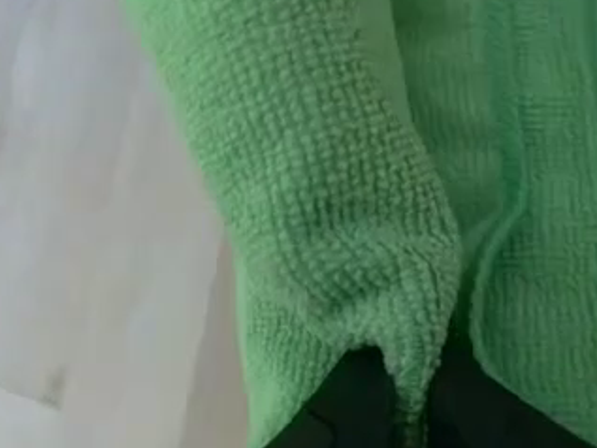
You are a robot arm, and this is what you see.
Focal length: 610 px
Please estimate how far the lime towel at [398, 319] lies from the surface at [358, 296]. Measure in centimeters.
0.8
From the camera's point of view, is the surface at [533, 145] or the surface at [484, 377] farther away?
surface at [533, 145]
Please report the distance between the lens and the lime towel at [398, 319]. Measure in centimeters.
9.0
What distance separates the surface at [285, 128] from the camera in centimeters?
10.3
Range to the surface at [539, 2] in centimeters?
13.0
